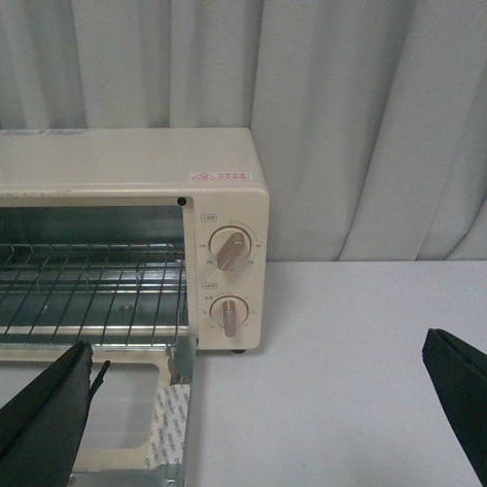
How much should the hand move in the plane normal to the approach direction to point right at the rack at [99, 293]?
Aligning the claw with the rack at [99, 293] in the gripper frame takes 13.9 cm to the left and 21.8 cm down.
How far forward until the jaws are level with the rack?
In the gripper's forward direction, the gap from the tips to the rack measures 32.1 cm.
